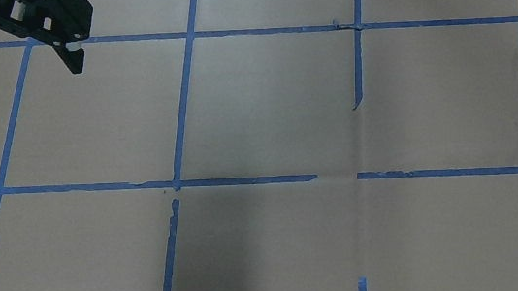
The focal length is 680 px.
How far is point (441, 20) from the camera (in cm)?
98.0
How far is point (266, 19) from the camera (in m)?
0.99
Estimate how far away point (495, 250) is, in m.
0.83
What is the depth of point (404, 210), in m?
0.86
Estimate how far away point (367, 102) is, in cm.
93.0
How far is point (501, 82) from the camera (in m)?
0.93
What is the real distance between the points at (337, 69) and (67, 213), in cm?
41.0
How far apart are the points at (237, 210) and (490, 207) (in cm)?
32.3
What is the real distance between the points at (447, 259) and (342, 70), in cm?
30.8
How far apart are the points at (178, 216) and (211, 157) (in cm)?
9.3
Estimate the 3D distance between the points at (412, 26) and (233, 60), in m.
0.26
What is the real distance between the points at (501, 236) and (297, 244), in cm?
25.5
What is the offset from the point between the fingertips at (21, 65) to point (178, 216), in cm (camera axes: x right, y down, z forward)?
4.1, 13.5, 33.4
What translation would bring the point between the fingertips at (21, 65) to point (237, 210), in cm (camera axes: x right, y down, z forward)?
11.8, 12.6, 33.4
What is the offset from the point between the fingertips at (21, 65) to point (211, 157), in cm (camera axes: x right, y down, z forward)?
7.8, 5.7, 37.0
